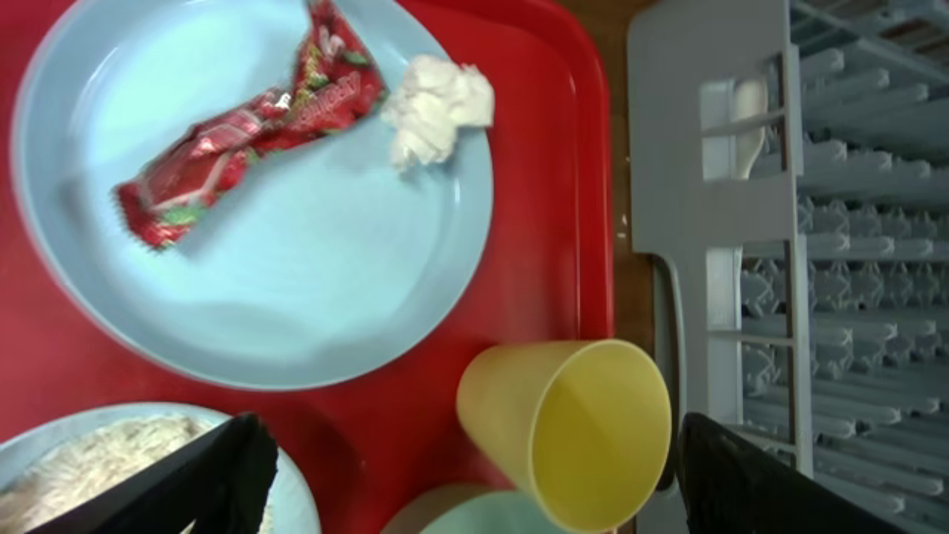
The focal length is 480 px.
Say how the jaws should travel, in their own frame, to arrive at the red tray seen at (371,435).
You'd move 50 mm left, 104 mm down and 103 mm forward.
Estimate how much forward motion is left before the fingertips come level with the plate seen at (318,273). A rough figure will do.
Estimated 127 mm.
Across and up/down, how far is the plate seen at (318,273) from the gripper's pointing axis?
The in-plane displacement from the gripper axis to the plate seen at (318,273) amounts to 72 mm left and 28 mm down.
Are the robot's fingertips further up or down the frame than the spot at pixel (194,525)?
In the frame, the robot's fingertips appear further up.
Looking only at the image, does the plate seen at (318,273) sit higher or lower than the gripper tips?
The plate seen at (318,273) is higher in the image.
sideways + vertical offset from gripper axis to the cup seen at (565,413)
The in-plane displacement from the gripper axis to the cup seen at (565,413) amounts to 47 mm right and 104 mm down.
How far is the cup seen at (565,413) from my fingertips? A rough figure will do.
It measures 165 mm.
